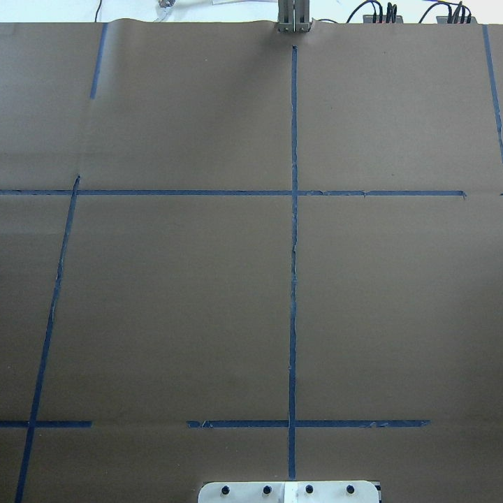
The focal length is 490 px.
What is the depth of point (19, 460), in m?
0.734
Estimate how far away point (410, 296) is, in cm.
83.1
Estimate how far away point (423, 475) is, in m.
0.733
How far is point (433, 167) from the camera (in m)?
0.927
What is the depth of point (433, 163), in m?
0.928
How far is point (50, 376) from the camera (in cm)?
78.3
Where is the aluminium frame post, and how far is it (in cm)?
(294, 15), 99.0 cm
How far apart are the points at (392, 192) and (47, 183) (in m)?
0.635
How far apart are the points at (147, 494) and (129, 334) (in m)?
0.243
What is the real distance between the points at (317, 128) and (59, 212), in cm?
50.1
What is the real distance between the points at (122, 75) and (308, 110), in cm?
38.1
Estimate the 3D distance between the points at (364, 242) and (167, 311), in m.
0.358
